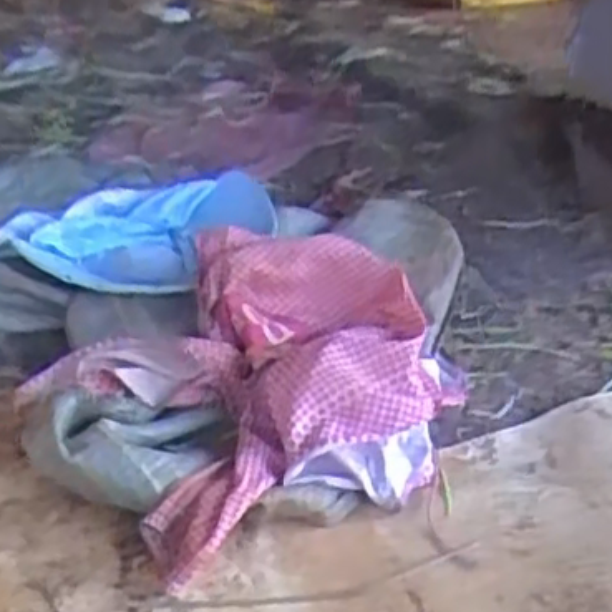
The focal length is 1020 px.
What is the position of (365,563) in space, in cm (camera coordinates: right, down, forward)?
(5.8, 25.1, 98.6)

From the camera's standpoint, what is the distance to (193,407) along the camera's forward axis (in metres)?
1.16

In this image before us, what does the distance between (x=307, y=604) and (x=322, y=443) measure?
0.567ft

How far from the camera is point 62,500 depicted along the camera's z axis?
106.6 cm

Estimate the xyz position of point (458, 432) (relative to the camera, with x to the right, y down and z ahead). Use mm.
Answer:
(175, 145, 1165)

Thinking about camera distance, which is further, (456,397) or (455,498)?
(456,397)

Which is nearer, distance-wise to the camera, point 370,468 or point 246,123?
point 370,468

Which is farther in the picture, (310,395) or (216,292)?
(216,292)

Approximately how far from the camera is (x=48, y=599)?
942mm

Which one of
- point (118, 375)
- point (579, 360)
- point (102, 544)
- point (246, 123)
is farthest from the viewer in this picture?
point (246, 123)

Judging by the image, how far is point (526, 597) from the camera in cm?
95.8

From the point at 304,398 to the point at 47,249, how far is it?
1.631 feet

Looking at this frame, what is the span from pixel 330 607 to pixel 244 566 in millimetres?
106

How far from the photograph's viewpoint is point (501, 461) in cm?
113.1

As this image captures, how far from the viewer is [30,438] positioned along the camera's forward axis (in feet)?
3.41

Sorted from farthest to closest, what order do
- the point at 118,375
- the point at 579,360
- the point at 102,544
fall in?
1. the point at 579,360
2. the point at 118,375
3. the point at 102,544

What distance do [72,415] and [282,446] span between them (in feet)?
0.72

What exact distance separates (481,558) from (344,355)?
0.26 meters

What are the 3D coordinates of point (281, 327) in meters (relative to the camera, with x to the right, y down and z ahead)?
(-0.029, 0.025, 1.196)

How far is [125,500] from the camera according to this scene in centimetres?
103.4

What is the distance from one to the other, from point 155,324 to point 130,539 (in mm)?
296

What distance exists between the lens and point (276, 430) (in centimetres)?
111.1

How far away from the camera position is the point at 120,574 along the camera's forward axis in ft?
3.20
